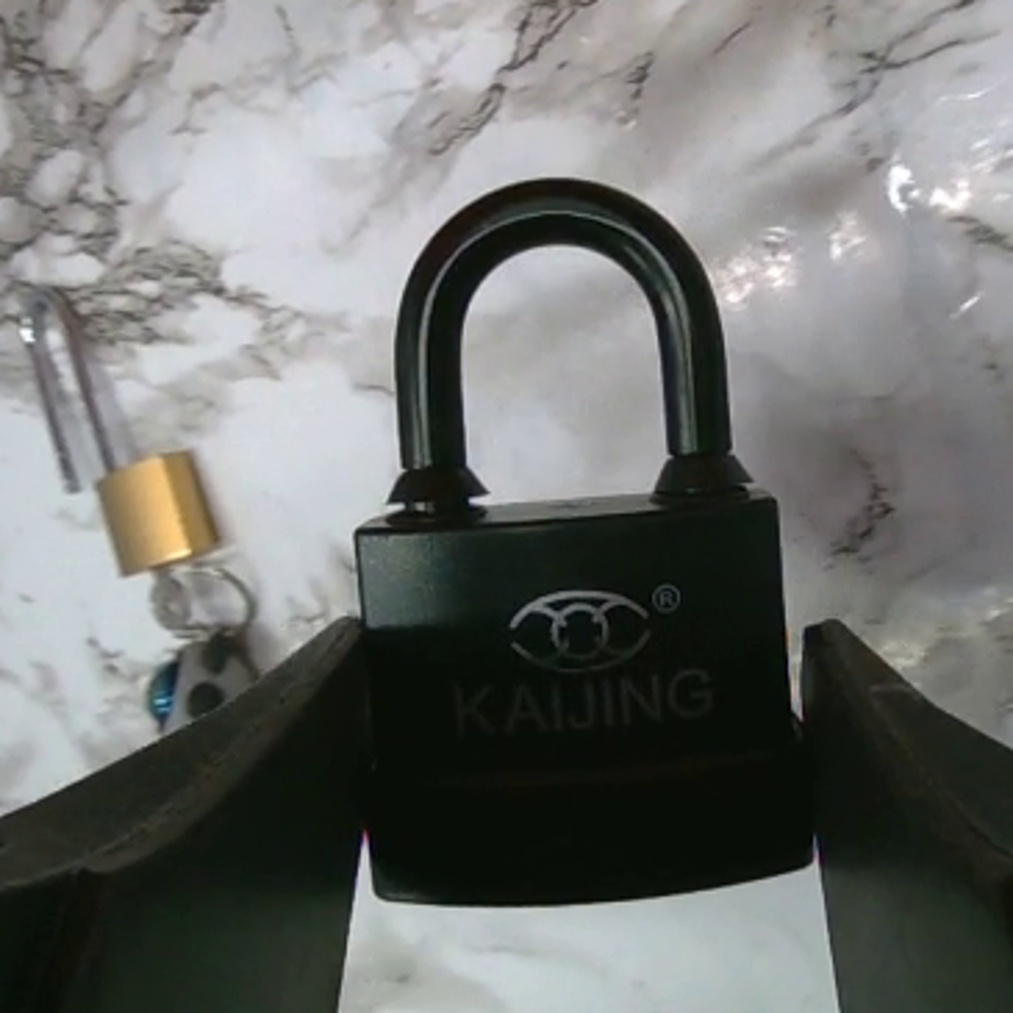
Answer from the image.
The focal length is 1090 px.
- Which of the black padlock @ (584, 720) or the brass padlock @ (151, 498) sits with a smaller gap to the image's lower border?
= the black padlock
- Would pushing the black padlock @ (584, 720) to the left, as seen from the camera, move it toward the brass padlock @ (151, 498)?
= yes
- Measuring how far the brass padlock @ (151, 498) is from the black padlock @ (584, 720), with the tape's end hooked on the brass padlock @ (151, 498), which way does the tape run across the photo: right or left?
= right
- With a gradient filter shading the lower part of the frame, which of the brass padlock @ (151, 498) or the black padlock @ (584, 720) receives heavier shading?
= the black padlock
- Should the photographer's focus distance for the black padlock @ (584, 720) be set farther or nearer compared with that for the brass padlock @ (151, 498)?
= nearer
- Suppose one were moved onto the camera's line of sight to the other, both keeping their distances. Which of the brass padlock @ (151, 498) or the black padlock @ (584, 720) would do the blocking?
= the black padlock
